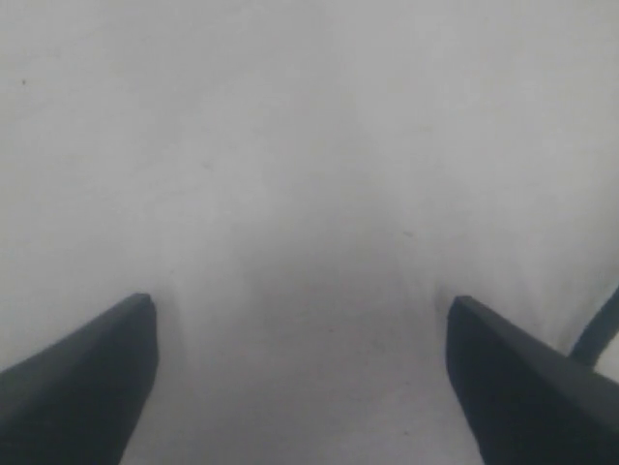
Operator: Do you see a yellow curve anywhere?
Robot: no
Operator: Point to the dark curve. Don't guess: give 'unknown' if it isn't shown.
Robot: (x=600, y=334)
